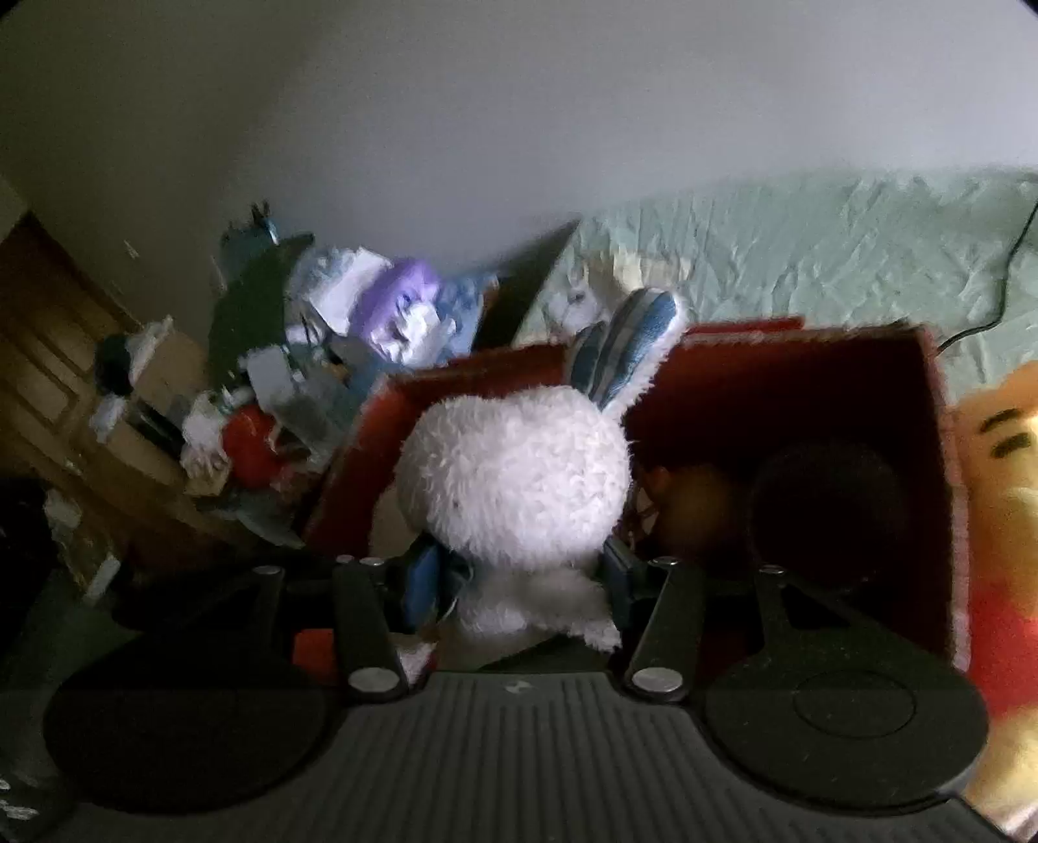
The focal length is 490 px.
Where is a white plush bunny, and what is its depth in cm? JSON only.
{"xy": [520, 481], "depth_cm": 10.5}
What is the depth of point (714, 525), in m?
0.208
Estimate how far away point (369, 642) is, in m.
0.063
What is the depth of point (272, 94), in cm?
51.0
